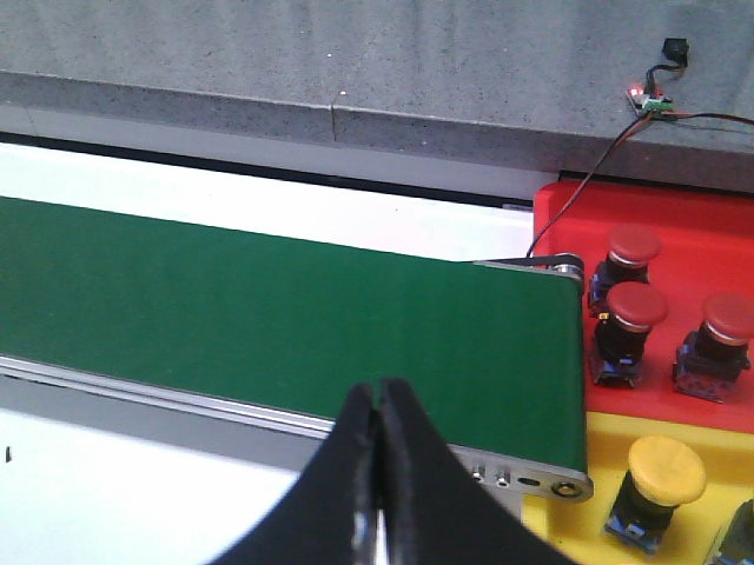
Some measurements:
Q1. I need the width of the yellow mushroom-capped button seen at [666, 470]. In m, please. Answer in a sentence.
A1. The width of the yellow mushroom-capped button seen at [666, 470] is 0.037 meters.

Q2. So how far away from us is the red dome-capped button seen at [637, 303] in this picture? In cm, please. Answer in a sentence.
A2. The red dome-capped button seen at [637, 303] appears at a camera distance of 38.4 centimeters.

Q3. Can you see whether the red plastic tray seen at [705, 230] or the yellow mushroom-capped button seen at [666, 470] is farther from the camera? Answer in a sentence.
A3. In this photo, of the red plastic tray seen at [705, 230] and the yellow mushroom-capped button seen at [666, 470], the more distant one is the red plastic tray.

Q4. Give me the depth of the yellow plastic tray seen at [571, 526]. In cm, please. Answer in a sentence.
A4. From the viewpoint of this photo, the yellow plastic tray seen at [571, 526] is 35.5 centimeters away.

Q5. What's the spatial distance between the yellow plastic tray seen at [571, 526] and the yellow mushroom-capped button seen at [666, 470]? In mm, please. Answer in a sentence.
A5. The straight-line distance between the yellow plastic tray seen at [571, 526] and the yellow mushroom-capped button seen at [666, 470] is 82 millimeters.

